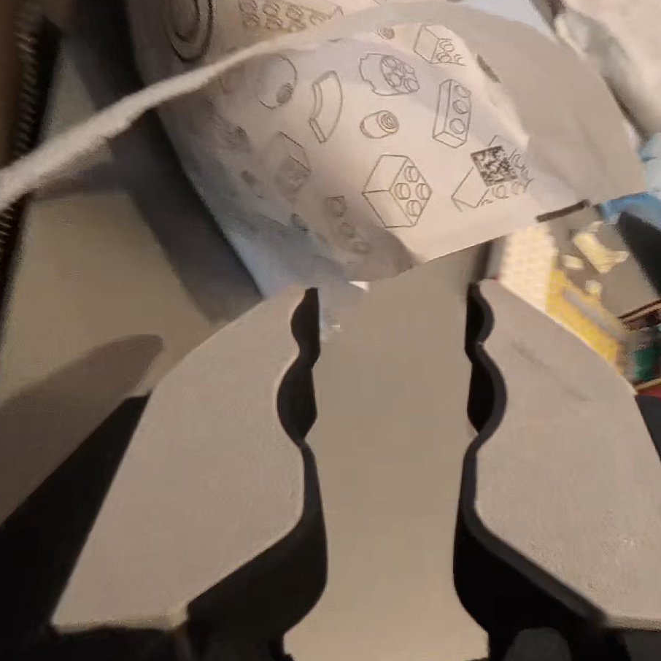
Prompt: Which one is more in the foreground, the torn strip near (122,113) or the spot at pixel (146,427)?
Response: the spot at pixel (146,427)

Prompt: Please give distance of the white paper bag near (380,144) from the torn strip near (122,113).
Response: 78 millimetres

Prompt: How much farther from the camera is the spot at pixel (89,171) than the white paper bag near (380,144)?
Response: 74 millimetres

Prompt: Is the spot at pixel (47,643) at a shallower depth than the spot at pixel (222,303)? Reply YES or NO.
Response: YES

